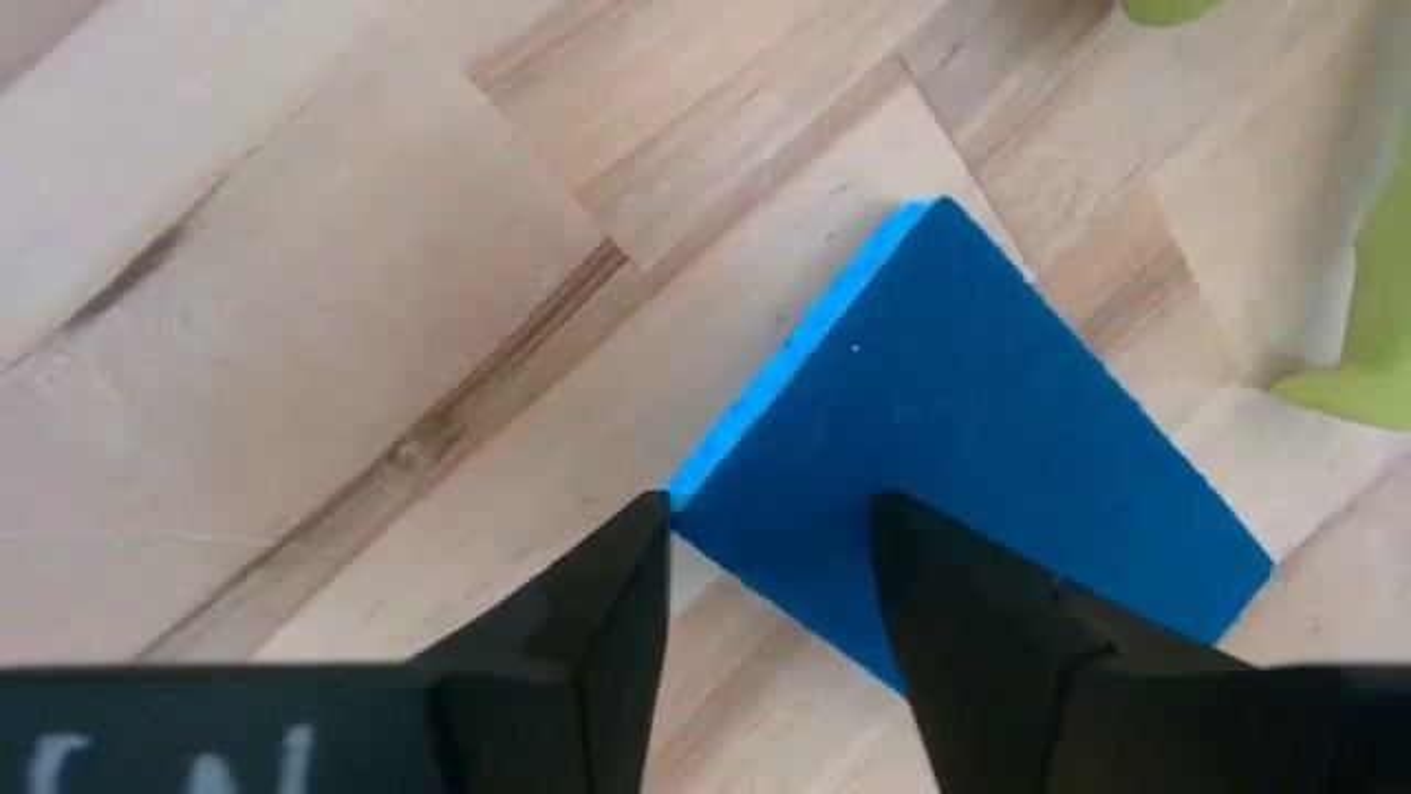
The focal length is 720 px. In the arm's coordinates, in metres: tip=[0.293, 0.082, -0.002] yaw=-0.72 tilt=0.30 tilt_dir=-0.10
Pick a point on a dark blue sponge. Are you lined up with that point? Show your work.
Dark blue sponge: at (933, 393)
Going straight down, the gripper lands at: (777, 528)
Offset right in the picture ≈ 0.021 m
Offset up in the picture ≈ 0.021 m
Picture right, in the arm's axes = (cos(yaw), sin(yaw)) = (cos(-0.72), sin(-0.72)) = (0.752, -0.659)
Picture up, in the arm's axes = (-sin(yaw), cos(yaw)) = (0.659, 0.752)
Move = offset right * picture right + offset up * picture up = 0.021 * (0.752, -0.659) + 0.021 * (0.659, 0.752) = (0.030, 0.002) m
Goal = tip + move = (0.293, 0.082) + (0.030, 0.002) = (0.323, 0.084) m
Distance to move = sqrt(0.030^2 + 0.002^2) = 0.030 m
Lined up (within 0.02 m)? 0.030 >= 0.02, so no
